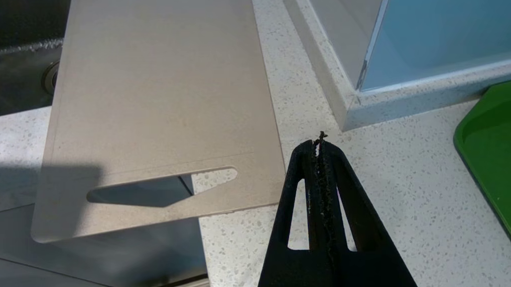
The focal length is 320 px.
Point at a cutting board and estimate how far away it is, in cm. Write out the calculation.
Pixel: (163, 111)
Edges: (51, 117), (267, 81)
Apparent size = √((267 − 51)² + (117 − 81)²) = 219 px
True size ≈ 24.8 cm
Distance from the camera = focal length × true size / apparent size = 320 × 24.8 / 219 = 36.2 cm
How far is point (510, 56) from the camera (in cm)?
36.2
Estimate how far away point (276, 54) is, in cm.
41.3
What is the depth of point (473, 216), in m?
0.323
